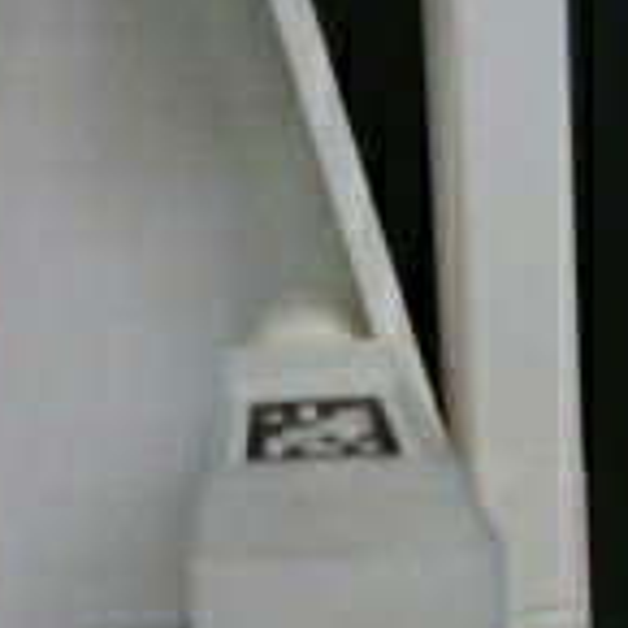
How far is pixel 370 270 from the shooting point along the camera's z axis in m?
0.138

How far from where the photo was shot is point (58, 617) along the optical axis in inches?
6.48

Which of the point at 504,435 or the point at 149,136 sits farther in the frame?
the point at 149,136

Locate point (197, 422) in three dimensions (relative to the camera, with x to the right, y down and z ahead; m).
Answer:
(-0.028, 0.014, 0.161)

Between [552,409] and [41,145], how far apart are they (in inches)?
4.46

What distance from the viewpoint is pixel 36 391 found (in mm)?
159

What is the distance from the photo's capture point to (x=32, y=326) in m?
0.157

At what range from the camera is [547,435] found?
132 mm

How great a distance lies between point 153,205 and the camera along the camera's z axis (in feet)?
0.510

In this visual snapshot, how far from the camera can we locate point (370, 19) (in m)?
0.154

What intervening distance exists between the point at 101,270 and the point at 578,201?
0.110m

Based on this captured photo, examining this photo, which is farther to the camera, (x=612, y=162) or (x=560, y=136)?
(x=612, y=162)

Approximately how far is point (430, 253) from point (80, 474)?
0.288 feet

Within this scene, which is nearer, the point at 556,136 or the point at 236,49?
the point at 556,136

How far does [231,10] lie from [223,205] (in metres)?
0.024

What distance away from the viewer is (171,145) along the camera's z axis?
0.154 m

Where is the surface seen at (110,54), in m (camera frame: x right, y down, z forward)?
(-0.045, -0.033, 0.151)

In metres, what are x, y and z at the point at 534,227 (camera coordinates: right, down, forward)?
(0.041, -0.009, 0.128)

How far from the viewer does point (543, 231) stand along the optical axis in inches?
5.05

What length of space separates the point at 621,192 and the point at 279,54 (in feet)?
0.263
